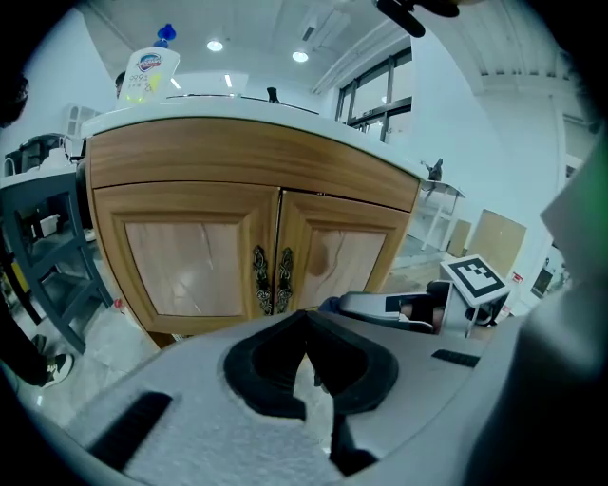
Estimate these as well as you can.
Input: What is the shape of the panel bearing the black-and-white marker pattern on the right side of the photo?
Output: The panel bearing the marker pattern is four-sided and roughly square.
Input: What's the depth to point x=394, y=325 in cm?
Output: Approx. 11.4 cm.
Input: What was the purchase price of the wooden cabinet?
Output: The purchase price of the cabinet cannot be determined from the photo.
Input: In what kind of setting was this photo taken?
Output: The photo was taken indoors, in a room with pale walls and ceiling lights.
